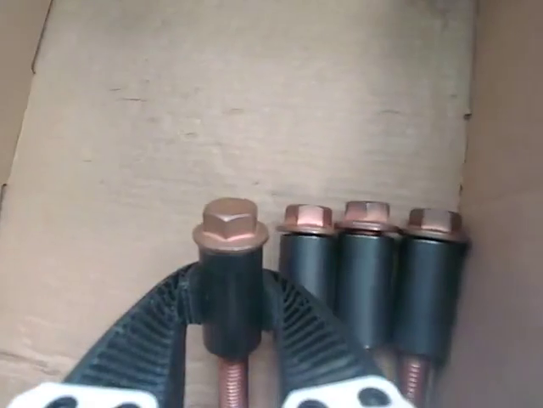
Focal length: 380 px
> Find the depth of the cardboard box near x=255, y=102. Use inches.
6.4 inches.
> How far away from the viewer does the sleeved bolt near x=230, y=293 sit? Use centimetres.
10.9 centimetres.
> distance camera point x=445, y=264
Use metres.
0.128 metres.
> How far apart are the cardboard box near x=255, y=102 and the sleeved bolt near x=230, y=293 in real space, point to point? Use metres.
0.085 metres.
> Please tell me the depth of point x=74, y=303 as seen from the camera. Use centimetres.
16.1 centimetres.
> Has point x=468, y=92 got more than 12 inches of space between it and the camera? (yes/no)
No.
